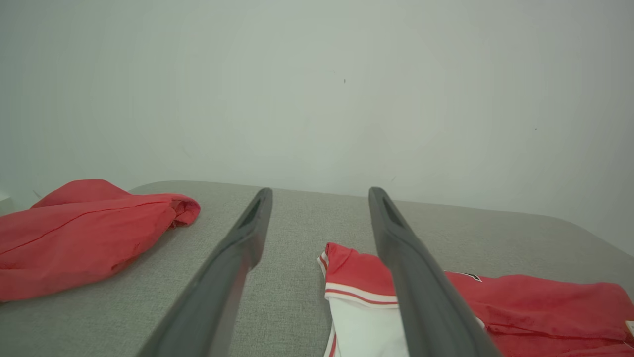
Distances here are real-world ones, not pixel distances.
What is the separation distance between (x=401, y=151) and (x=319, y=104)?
267 mm

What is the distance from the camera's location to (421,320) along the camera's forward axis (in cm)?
6.1

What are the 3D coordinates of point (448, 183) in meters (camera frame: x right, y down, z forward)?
(0.396, -0.016, 0.722)

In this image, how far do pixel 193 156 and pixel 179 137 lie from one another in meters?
0.06

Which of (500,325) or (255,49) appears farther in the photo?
(255,49)

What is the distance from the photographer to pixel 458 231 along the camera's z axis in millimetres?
436

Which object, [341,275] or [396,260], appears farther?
[341,275]

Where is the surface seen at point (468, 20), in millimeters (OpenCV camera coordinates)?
(373, -416, 571)

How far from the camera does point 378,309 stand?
9.93 inches

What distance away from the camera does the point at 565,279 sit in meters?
0.34

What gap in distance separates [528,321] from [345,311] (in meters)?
0.20

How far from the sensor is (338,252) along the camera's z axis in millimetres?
284

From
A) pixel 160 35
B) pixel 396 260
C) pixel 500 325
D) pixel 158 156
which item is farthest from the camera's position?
pixel 158 156

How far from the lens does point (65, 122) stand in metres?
0.61

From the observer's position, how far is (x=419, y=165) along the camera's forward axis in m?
0.70

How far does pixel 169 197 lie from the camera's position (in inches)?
12.74

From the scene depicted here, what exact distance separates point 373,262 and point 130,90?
0.72 metres

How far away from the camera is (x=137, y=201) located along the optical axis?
301 mm

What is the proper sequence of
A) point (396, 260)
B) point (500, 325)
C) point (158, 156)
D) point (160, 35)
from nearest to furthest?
1. point (396, 260)
2. point (500, 325)
3. point (160, 35)
4. point (158, 156)

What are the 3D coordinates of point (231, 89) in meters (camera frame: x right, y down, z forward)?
(-0.220, -0.253, 0.610)

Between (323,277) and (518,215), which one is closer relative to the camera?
(323,277)

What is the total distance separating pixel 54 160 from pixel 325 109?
797 millimetres

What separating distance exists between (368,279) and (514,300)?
18.5 centimetres
